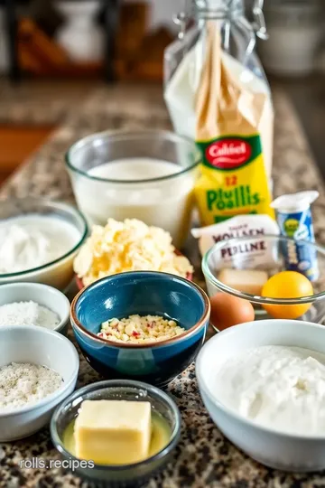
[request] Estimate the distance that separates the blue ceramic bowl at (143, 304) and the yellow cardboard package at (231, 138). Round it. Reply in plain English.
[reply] The distance separating the blue ceramic bowl at (143, 304) and the yellow cardboard package at (231, 138) is roughly 0.23 metres.
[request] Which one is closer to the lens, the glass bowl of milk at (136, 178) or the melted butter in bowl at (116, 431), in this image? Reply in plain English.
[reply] Of the glass bowl of milk at (136, 178) and the melted butter in bowl at (116, 431), the shallower in depth is the melted butter in bowl.
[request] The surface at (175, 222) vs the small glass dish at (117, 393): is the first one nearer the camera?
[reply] No.
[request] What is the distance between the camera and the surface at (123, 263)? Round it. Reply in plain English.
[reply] From the lens, the surface at (123, 263) is about 0.94 metres away.
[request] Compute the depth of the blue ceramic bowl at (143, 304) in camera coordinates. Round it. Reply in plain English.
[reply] As far as I can tell, the blue ceramic bowl at (143, 304) is 0.91 metres from the camera.
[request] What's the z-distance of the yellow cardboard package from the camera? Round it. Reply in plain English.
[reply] The yellow cardboard package has a depth from the camera of 1.04 metres.
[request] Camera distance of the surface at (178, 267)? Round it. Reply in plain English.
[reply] From the lens, the surface at (178, 267) is about 0.96 metres away.
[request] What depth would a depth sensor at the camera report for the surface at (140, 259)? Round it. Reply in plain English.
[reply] From where the picture was taken, the surface at (140, 259) is about 0.93 metres away.
